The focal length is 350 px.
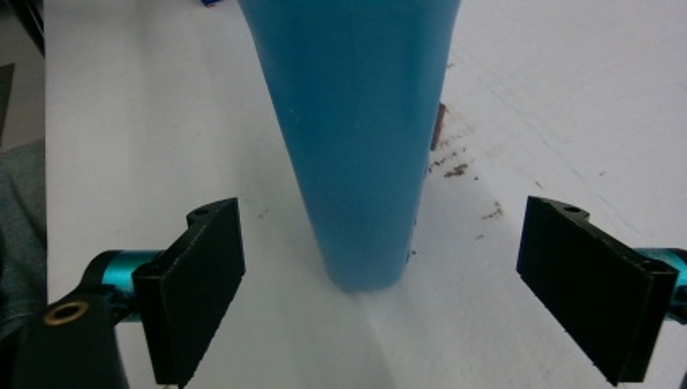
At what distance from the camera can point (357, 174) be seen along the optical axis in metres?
0.103

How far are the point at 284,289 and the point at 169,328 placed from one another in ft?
0.400

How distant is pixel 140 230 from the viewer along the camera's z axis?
208 millimetres

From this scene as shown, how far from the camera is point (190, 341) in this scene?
7.2 centimetres

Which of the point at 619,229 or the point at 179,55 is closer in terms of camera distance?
the point at 619,229

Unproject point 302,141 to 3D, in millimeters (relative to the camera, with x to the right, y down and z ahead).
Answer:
(-11, -15, 99)

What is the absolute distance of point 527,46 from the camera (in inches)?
10.56

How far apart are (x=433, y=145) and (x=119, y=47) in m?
0.279

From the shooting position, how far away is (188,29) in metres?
0.307

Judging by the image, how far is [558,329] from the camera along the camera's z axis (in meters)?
0.165

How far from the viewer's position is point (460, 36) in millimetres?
279

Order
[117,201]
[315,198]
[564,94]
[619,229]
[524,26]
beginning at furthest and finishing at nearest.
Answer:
1. [524,26]
2. [564,94]
3. [117,201]
4. [619,229]
5. [315,198]

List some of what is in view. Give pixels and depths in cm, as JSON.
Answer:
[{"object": "bottle", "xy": [357, 122], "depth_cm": 8.9}]

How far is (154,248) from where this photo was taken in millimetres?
202

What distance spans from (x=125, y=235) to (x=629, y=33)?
1.260 ft

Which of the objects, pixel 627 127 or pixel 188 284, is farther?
pixel 627 127

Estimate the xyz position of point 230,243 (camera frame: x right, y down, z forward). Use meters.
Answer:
(-0.030, 0.013, 0.094)

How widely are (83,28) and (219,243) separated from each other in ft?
1.155
